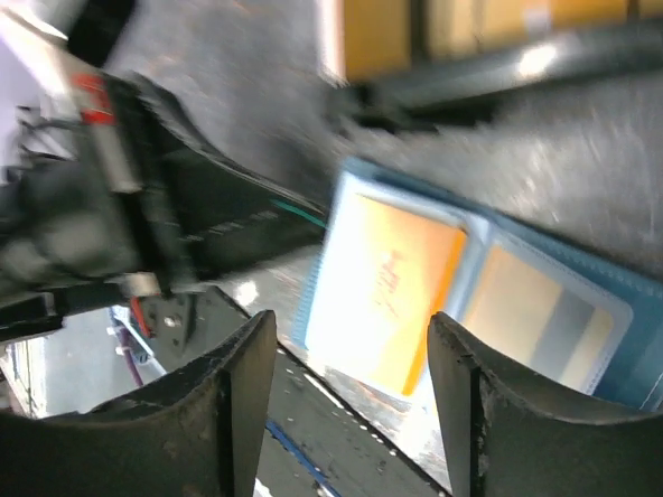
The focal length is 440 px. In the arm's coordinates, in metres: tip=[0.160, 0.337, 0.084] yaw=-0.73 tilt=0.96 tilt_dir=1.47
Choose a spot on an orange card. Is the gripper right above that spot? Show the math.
Orange card: at (386, 285)
Going straight down, the gripper lands at: (436, 293)
Error right in the picture ≈ -0.023 m
Error up in the picture ≈ 0.001 m
Picture right, in the arm's axes = (cos(yaw), sin(yaw)) = (cos(-0.73), sin(-0.73)) = (0.745, -0.667)
Picture up, in the arm's axes = (-sin(yaw), cos(yaw)) = (0.667, 0.745)
Move = error right * picture right + error up * picture up = -0.023 * (0.745, -0.667) + 0.001 * (0.667, 0.745) = (-0.016, 0.016) m
New position = tip + move = (0.160, 0.337) + (-0.016, 0.016) = (0.144, 0.353) m
Distance to move = sqrt((-0.016)^2 + 0.016^2) = 0.023 m
Lined up (within 0.02 m)? 0.023 >= 0.02, so no
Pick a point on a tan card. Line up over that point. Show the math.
Tan card: at (538, 313)
Going straight down, the gripper lands at: (436, 293)
Error right in the picture ≈ 0.042 m
Error up in the picture ≈ -0.004 m
Picture right, in the arm's axes = (cos(yaw), sin(yaw)) = (cos(-0.73), sin(-0.73)) = (0.745, -0.667)
Picture up, in the arm's axes = (-sin(yaw), cos(yaw)) = (0.667, 0.745)
Move = error right * picture right + error up * picture up = 0.042 * (0.745, -0.667) + (-0.004) * (0.667, 0.745) = (0.029, -0.031) m
New position = tip + move = (0.160, 0.337) + (0.029, -0.031) = (0.189, 0.306) m
Distance to move = sqrt(0.029^2 + (-0.031)^2) = 0.042 m
Lined up to begin with (within 0.02 m)? 0.042 >= 0.02, so no
